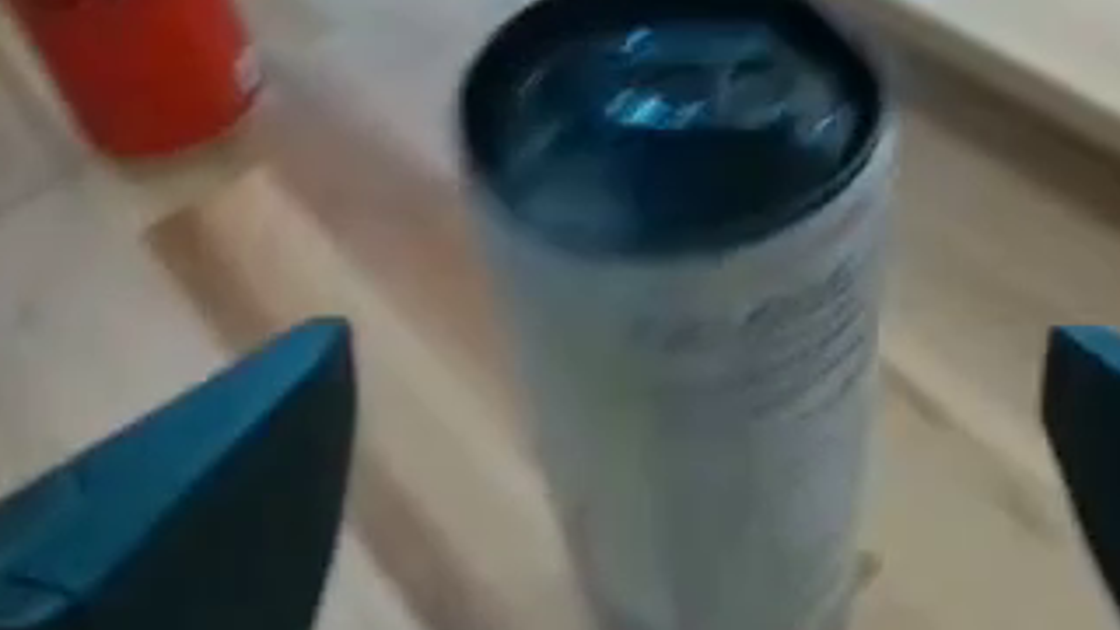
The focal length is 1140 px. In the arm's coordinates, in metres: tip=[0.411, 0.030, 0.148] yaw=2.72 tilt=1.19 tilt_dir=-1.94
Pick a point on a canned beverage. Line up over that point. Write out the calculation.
Canned beverage: pixel (673, 103)
Spot straight below the gripper: below the picture
Offset right in the picture ≈ -0.004 m
Offset up in the picture ≈ 0.039 m
Picture right, in the arm's axes = (cos(yaw), sin(yaw)) = (cos(2.72), sin(2.72)) = (-0.912, 0.409)
Picture up, in the arm's axes = (-sin(yaw), cos(yaw)) = (-0.409, -0.912)
Move = offset right × picture right + offset up × picture up = -0.004 × (-0.912, 0.409) + 0.039 × (-0.409, -0.912) = (-0.012, -0.037) m
Goal = tip + move = (0.411, 0.030) + (-0.012, -0.037) = (0.399, -0.007) m
Distance to move = √((-0.012)² + (-0.037)²) = 0.039 m
Lined up to begin with (within 0.02 m)? 0.039 ≥ 0.02, so no
